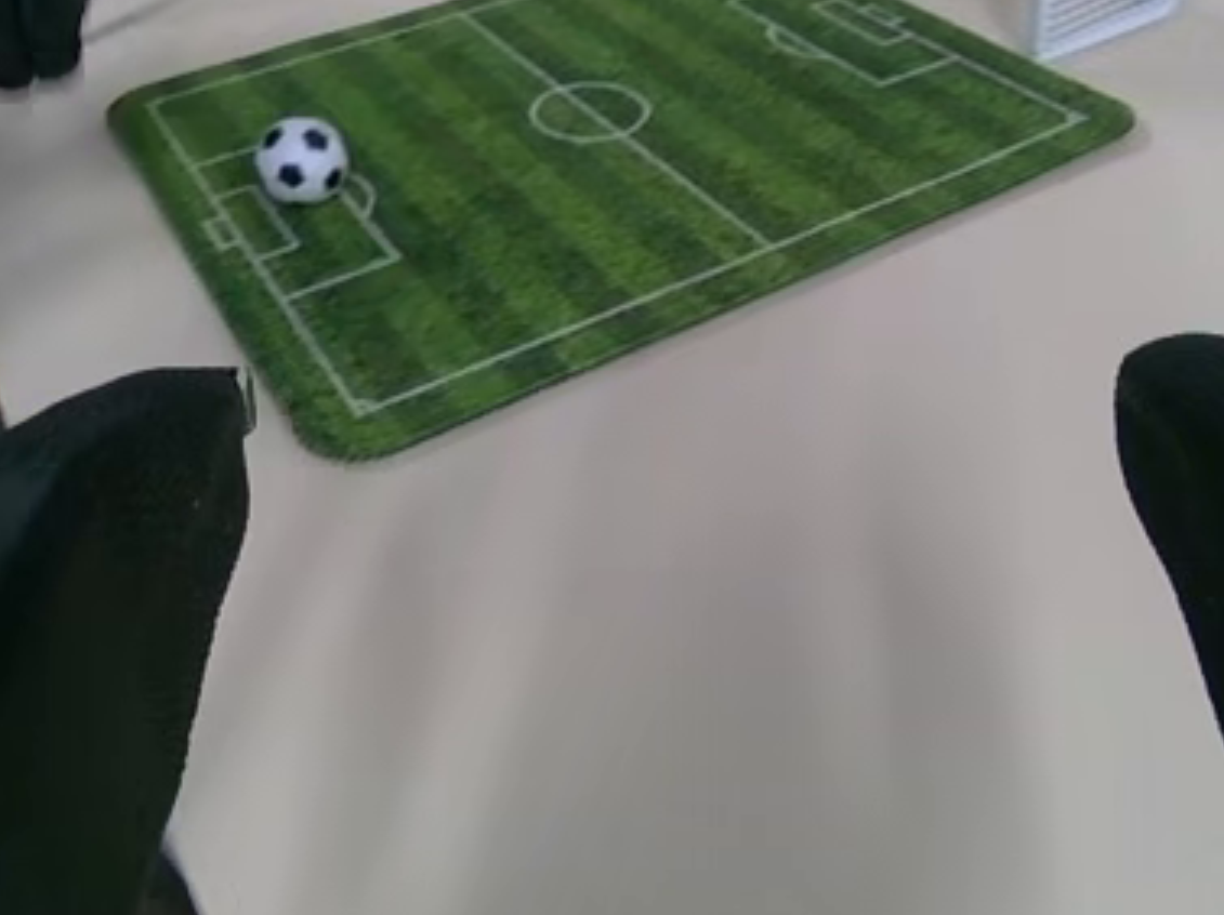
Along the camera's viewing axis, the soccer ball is 12.9 inches out.
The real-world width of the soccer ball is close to 0.9 inches.
